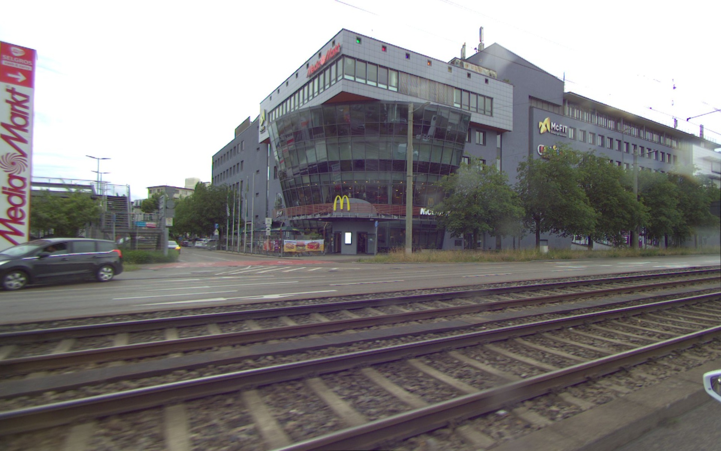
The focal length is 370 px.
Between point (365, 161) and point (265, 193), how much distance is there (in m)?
22.4

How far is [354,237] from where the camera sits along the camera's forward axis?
3859 centimetres

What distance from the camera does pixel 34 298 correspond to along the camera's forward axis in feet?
28.7

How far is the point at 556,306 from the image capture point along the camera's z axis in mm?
7264

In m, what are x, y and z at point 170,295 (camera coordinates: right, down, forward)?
(-4.79, 1.60, 9.19)

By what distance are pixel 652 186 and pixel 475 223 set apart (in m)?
26.1

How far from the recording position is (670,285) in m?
10.2

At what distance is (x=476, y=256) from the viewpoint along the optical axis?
27048mm

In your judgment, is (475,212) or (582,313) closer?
(582,313)

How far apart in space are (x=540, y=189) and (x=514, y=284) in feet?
83.0

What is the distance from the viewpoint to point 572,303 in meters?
7.65

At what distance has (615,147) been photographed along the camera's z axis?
6288 centimetres

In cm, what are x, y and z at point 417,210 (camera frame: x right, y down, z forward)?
(566, -180, 3839)

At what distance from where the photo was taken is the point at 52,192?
2244 centimetres

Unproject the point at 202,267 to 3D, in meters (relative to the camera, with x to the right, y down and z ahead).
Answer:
(-8.71, 2.05, 19.97)

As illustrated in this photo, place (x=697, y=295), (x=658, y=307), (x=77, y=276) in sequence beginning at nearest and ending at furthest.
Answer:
(x=658, y=307) → (x=697, y=295) → (x=77, y=276)

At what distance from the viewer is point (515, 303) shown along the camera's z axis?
7.94 m

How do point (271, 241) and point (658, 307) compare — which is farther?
point (271, 241)

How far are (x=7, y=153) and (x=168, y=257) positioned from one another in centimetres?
1019

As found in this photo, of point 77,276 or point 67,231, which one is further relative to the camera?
point 67,231

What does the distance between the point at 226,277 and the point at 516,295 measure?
1000cm

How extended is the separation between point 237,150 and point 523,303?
68201 millimetres

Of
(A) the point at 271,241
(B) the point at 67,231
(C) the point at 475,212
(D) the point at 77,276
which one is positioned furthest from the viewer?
(A) the point at 271,241
